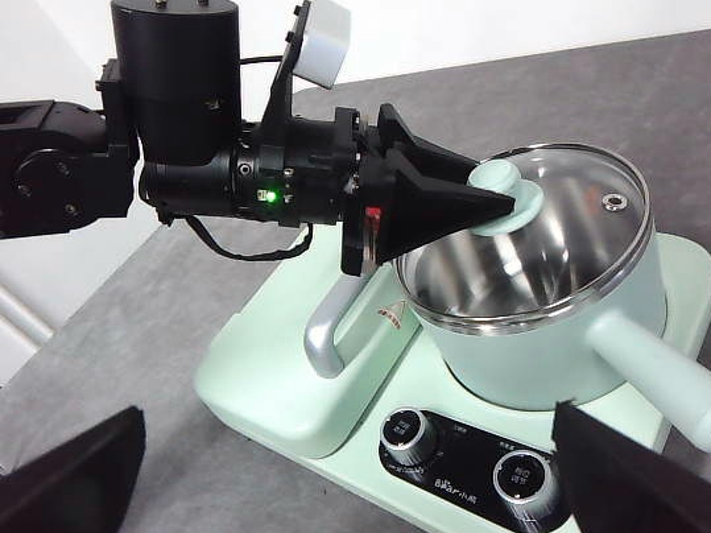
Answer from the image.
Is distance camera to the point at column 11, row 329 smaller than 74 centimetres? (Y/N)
N

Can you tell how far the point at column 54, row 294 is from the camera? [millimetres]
The depth is 1429 millimetres.

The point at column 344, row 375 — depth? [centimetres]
Maybe 42.6 centimetres.

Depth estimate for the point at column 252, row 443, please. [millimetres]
542 millimetres or so.

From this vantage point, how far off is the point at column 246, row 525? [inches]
Approximately 18.9 inches.

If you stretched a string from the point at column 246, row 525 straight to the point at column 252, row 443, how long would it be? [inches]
Looks like 3.1 inches.

